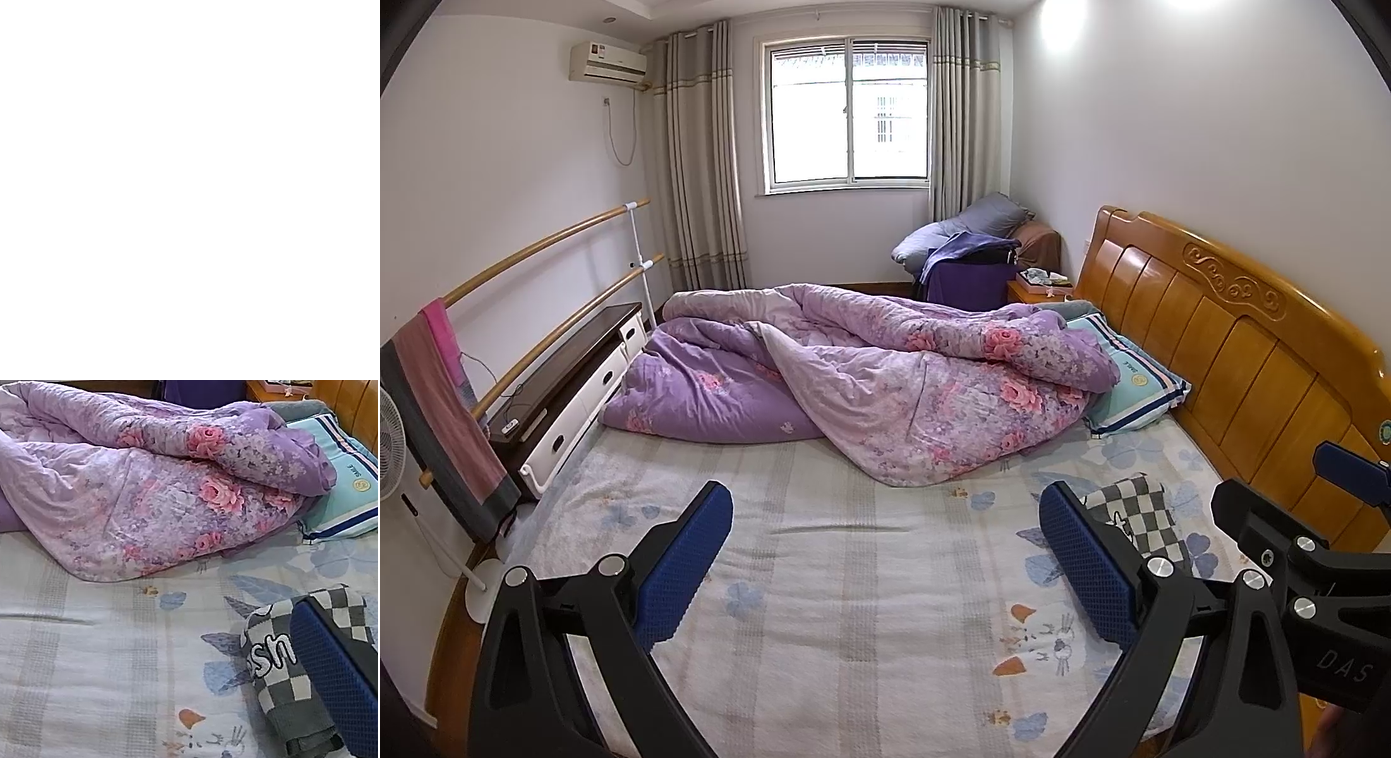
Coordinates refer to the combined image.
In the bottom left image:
For the point at x=168, y=440 and the point at x=252, y=387, whose distance to the camera is larger?
A. the point at x=252, y=387
B. the point at x=168, y=440
A. the point at x=252, y=387
distance from camera to the point at x=180, y=431?
A. 1052 millimetres
B. 6763 millimetres
C. 1956 millimetres
D. 3637 millimetres
A. 1052 millimetres
Tell me which of the point at x=47, y=502 and the garment at x=284, y=681 is more distant from the lens.
A. the garment at x=284, y=681
B. the point at x=47, y=502
B. the point at x=47, y=502
Which is nearest the camera out of the point at x=198, y=663 and the point at x=198, y=472?
A. the point at x=198, y=663
B. the point at x=198, y=472
A. the point at x=198, y=663
